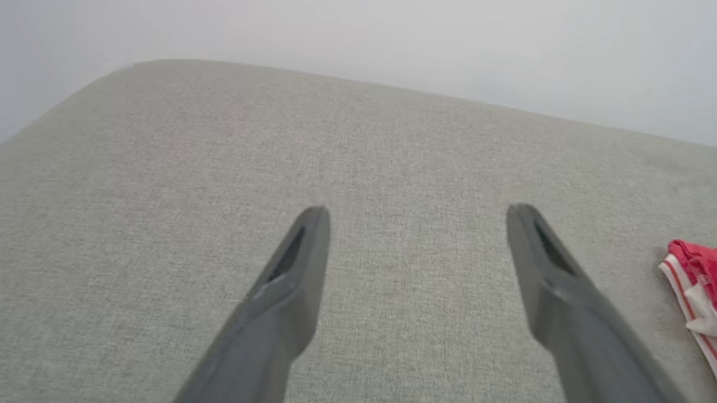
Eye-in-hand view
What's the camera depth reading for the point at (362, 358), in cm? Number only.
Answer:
23.3
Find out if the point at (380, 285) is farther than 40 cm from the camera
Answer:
No
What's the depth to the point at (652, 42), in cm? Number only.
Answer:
56.2
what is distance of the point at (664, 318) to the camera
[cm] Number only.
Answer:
25.5
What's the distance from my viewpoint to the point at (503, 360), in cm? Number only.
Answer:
23.4
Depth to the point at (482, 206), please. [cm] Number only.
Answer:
31.9
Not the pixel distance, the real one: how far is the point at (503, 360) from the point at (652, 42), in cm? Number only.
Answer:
56.7
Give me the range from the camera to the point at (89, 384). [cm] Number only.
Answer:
22.1
